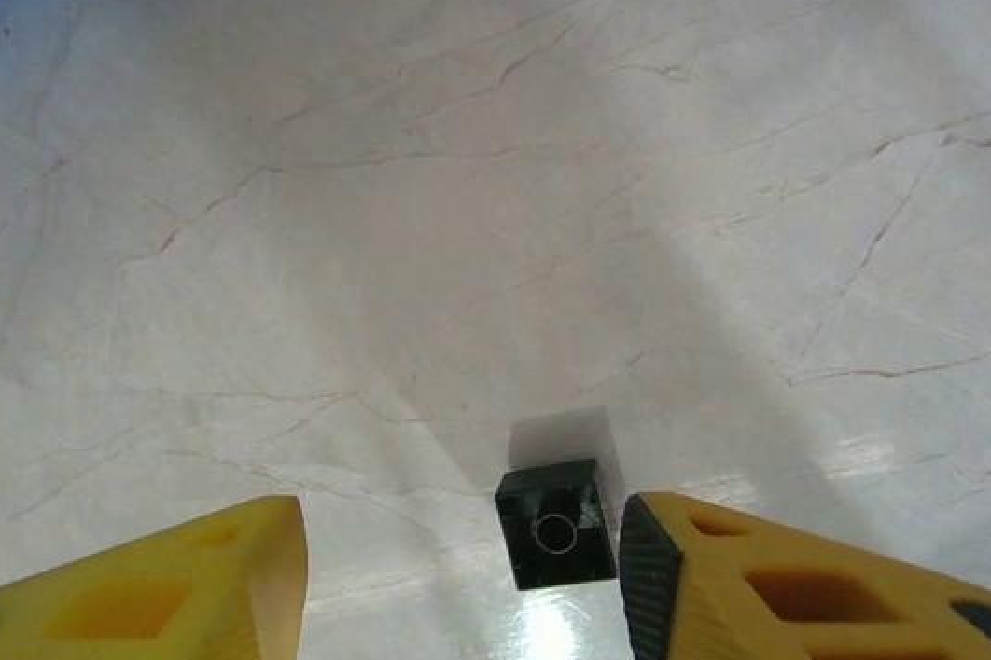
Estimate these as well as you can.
Q1. Quick one: lateral offset from the jaws to the black brick @ [555, 524], in mm?
A1. Right by 30 millimeters

Q2. How far in front of the tool tip does the black brick @ [555, 524] sit along the tool axis, ignoring sideways offset, in mm?
A2. ~98 millimeters

